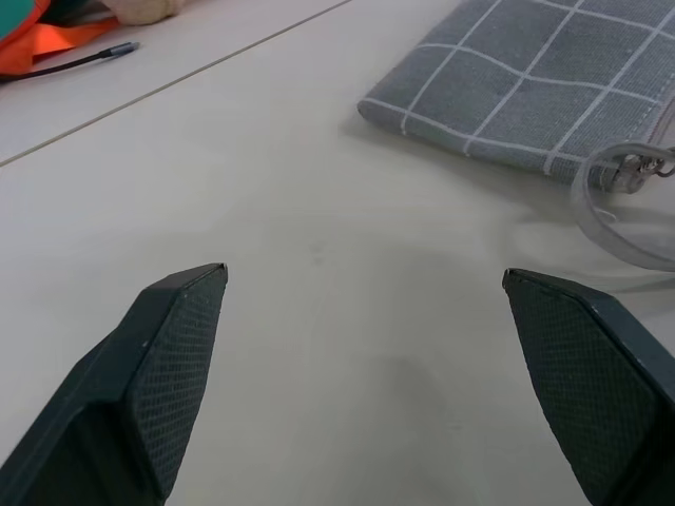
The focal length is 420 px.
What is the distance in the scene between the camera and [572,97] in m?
0.17

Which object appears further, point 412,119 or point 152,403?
point 412,119

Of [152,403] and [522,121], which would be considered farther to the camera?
[522,121]

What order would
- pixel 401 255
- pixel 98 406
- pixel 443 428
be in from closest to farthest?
pixel 98 406 → pixel 443 428 → pixel 401 255

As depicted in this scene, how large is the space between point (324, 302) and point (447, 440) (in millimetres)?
56

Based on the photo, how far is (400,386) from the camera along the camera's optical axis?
112 mm

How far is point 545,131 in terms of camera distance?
16.7 cm

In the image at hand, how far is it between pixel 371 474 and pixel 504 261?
0.08 meters

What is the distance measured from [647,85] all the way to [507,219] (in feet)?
0.30

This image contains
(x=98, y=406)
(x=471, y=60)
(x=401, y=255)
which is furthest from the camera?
(x=471, y=60)

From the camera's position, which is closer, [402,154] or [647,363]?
[647,363]

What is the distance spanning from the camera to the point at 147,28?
14.77 inches

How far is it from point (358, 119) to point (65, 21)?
1.049 ft

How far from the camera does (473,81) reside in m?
0.19

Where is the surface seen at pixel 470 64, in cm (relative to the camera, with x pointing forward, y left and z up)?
(19.4, -6.3, 9.0)

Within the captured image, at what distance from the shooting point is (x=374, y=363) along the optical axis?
11.8 centimetres

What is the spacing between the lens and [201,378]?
0.08 meters

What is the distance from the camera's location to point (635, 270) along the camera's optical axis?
121 millimetres

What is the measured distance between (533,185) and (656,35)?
0.11m

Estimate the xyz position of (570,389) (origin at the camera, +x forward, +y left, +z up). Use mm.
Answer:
(74, -42, -24)

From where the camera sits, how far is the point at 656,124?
15.5cm

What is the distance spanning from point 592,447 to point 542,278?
3.4 centimetres

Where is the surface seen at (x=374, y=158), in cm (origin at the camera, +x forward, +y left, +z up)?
(18.4, -1.7, 4.3)
